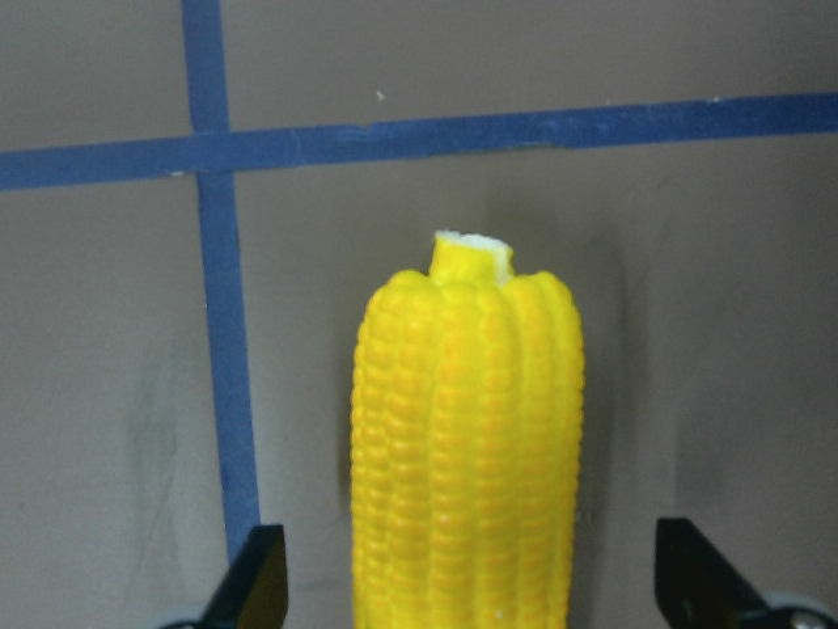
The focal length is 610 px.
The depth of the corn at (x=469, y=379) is 0.116 m.
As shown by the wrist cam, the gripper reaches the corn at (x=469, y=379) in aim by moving up.
